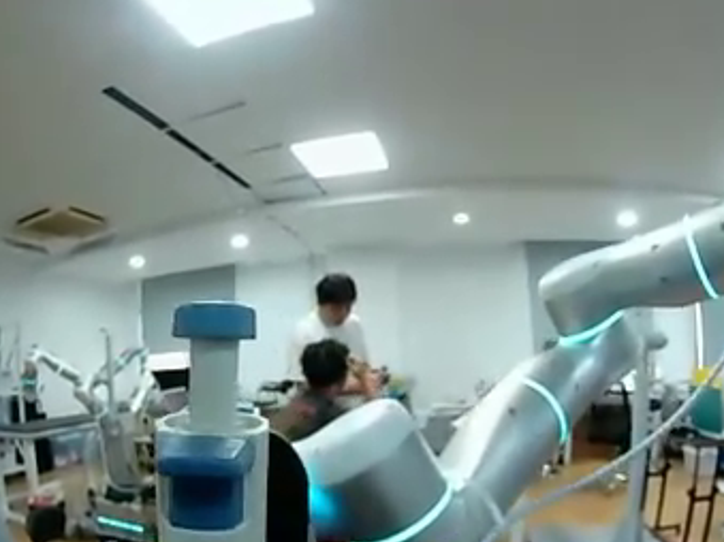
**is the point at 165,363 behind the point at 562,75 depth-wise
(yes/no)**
yes

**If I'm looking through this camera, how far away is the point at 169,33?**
approximately 1.77 m

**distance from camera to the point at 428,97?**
approximately 2.60 m

